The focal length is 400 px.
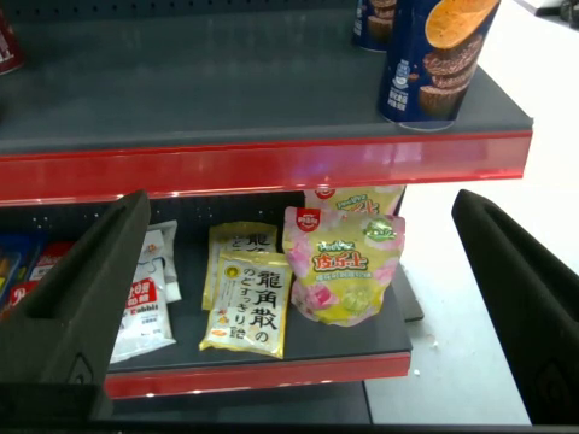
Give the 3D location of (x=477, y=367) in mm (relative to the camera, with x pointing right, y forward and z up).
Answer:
(549, 1181, -442)

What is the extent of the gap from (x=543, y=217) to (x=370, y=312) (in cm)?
122.9

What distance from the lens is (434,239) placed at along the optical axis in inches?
57.65

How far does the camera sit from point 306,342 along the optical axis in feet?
2.186

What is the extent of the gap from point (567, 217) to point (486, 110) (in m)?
1.537

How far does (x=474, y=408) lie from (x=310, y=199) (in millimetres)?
908

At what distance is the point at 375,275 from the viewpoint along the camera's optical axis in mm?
634

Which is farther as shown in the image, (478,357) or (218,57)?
(478,357)

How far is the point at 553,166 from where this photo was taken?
1765 mm

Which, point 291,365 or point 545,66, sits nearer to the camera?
point 291,365

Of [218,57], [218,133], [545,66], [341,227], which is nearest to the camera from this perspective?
[218,133]

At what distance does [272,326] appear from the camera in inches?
26.01

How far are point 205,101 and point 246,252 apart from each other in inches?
17.14

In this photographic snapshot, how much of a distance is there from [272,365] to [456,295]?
2.957 feet

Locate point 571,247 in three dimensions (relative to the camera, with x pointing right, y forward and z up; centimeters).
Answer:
(103.4, 149.3, -11.3)

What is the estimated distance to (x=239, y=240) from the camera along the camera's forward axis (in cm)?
77.5

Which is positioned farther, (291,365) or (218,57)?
(291,365)

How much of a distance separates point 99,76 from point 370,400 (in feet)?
3.497

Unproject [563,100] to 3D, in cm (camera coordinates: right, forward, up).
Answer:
(139.2, 205.8, 59.3)

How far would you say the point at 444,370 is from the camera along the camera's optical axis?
3.851ft

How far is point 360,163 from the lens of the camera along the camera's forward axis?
0.332 metres

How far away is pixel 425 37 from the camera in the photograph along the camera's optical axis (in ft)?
0.919

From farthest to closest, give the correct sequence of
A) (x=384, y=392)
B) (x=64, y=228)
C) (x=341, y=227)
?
1. (x=384, y=392)
2. (x=64, y=228)
3. (x=341, y=227)
